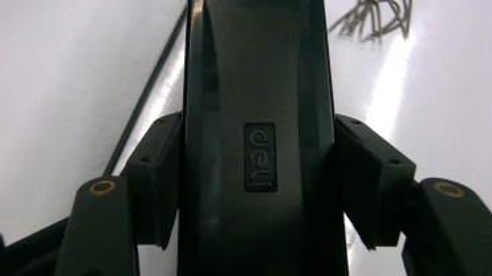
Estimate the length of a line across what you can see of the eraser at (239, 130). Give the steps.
True span ≈ 4.2 cm
Edges: (184, 130), (332, 130)
Span in pixels = 332 - 184 = 148 px
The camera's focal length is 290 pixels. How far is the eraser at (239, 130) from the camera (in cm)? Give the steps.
Depth = focal length * true span / span in pixels = 290 * 4.2 / 148 = 8.2 cm
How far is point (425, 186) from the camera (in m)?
0.061
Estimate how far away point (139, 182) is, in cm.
6.5
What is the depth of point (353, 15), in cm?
13.5
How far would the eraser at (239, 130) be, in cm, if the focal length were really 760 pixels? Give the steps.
Depth = focal length * true span / span in pixels = 760 * 4.2 / 148 = 21.6 cm
